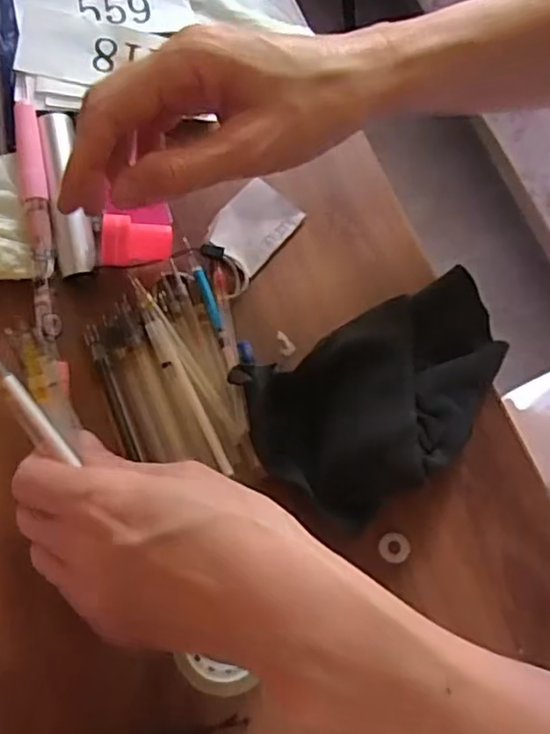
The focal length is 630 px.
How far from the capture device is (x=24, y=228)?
1.052 feet

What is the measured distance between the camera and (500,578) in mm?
325

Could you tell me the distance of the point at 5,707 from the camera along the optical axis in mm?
284

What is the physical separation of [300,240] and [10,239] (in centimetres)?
15.8

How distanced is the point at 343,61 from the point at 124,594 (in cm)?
22.3

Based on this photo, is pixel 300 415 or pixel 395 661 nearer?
pixel 395 661

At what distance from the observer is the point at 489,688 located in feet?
0.722

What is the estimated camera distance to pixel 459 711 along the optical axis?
0.707 feet

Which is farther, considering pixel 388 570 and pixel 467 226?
pixel 467 226

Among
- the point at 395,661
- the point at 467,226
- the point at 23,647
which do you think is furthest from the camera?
the point at 467,226

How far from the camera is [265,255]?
0.354m

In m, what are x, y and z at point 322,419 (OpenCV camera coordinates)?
(0.021, 0.025, 0.310)

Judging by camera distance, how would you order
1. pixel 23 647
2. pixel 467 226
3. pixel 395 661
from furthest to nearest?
pixel 467 226, pixel 23 647, pixel 395 661

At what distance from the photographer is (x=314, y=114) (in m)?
0.254

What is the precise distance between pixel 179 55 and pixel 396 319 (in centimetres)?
16.9

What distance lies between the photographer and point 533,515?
335 millimetres

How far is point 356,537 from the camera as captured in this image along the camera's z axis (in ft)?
1.042

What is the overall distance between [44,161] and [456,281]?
0.760 ft

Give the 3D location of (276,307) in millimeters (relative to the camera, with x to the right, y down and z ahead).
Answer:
(-1, -33, 347)

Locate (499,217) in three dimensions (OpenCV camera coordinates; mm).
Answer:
(429, -293, 1301)

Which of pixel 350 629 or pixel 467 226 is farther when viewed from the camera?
pixel 467 226

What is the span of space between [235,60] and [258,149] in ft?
0.114

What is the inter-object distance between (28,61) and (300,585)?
0.303 meters
